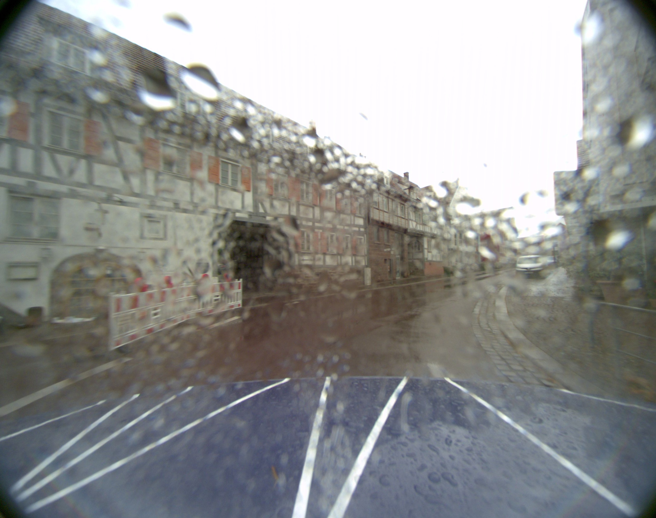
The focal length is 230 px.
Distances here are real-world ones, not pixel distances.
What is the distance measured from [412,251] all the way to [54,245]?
25.3 metres

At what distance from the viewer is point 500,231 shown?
163ft

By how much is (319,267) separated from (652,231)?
11929mm

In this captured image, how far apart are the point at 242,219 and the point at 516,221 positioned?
228ft

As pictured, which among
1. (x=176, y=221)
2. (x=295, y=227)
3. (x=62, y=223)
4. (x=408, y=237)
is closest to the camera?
(x=62, y=223)

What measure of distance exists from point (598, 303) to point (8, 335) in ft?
52.0

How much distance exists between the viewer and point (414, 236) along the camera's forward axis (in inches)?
986

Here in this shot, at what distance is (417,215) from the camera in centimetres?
2290

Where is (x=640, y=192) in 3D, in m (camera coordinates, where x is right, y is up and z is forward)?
(8.83, 1.97, 6.54)

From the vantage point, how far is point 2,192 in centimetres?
620

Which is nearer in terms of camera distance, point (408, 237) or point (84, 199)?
point (84, 199)

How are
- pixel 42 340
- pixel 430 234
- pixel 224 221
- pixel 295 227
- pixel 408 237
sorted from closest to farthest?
pixel 42 340, pixel 224 221, pixel 295 227, pixel 408 237, pixel 430 234

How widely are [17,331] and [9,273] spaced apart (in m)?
1.57

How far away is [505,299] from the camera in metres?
8.32

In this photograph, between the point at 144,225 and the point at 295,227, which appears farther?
the point at 295,227

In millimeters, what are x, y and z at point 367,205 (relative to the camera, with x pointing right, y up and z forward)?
(2775, 4063, 16667)

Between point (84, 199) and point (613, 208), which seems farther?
point (84, 199)

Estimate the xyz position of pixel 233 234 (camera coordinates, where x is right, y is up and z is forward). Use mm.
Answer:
(-5466, 1541, 13093)

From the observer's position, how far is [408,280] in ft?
59.3

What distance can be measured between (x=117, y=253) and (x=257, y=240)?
796cm

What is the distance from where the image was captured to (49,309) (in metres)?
6.67

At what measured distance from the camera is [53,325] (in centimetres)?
635

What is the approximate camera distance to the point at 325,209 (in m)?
13.9
